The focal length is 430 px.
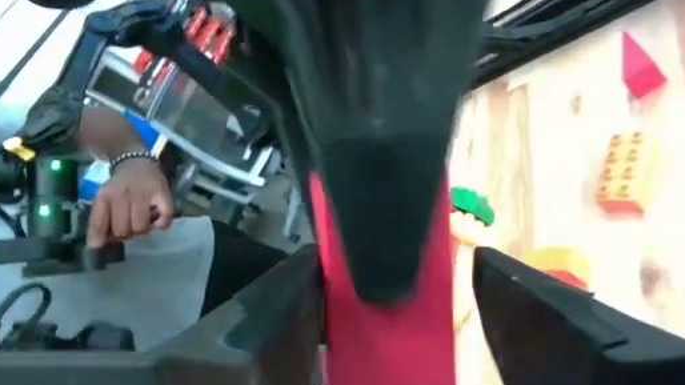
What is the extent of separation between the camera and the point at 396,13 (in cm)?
8.1

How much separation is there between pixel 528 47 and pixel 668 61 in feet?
0.537

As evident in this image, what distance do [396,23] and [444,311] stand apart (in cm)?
6.4

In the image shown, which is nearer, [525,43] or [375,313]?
[375,313]

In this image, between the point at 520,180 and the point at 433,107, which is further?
the point at 520,180

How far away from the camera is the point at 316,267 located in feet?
0.310

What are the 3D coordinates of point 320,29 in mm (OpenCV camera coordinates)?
(-4, -29, 78)

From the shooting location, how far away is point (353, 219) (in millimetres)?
86

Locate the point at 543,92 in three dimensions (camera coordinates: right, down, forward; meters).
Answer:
(0.230, -0.114, 0.482)

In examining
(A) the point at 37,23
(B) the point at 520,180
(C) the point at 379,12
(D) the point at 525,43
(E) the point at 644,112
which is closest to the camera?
(C) the point at 379,12

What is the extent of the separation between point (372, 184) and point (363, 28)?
2.9cm

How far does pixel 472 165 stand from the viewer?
1.704 ft

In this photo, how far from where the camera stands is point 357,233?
0.086m

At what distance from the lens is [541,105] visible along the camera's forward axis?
472mm

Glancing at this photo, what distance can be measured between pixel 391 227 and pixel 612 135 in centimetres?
38.5

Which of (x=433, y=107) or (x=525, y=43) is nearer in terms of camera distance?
(x=433, y=107)

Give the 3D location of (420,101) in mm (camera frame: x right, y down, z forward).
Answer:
(15, -17, 82)

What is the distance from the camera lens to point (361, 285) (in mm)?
91

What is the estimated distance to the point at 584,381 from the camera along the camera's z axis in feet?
0.200

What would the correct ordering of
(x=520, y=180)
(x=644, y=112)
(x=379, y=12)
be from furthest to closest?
(x=520, y=180)
(x=644, y=112)
(x=379, y=12)

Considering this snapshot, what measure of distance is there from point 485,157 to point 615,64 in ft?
0.530

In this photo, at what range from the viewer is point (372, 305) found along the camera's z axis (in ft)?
0.315
